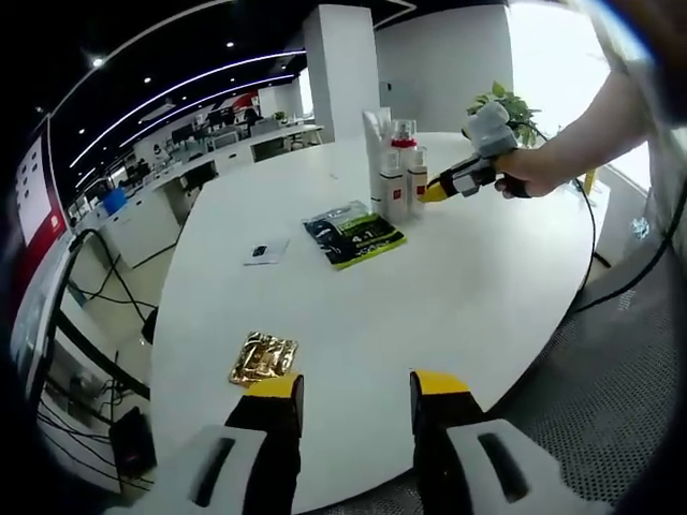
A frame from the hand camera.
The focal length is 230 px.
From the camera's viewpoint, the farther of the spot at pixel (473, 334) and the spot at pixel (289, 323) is the spot at pixel (289, 323).
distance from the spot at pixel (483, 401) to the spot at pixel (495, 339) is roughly 6.9 cm
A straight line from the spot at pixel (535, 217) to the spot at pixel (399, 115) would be 336.8 cm long.
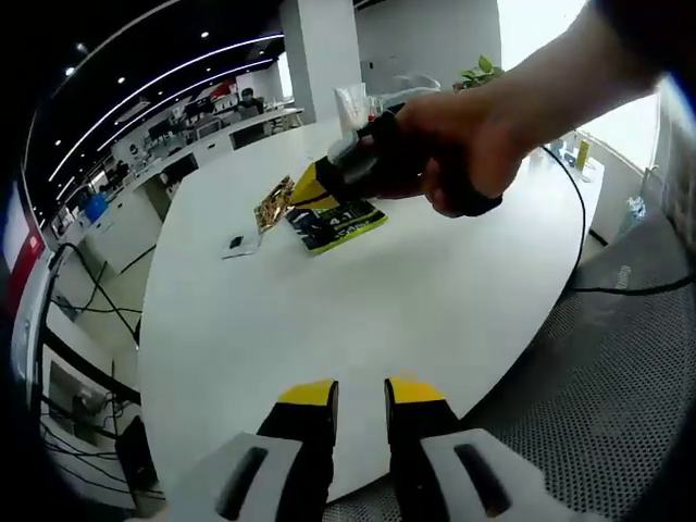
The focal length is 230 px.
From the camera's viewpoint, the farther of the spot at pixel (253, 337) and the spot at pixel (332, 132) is the spot at pixel (332, 132).
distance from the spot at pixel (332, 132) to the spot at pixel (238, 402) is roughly 86.8 cm
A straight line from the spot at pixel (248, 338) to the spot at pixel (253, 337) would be 0.7 cm long.
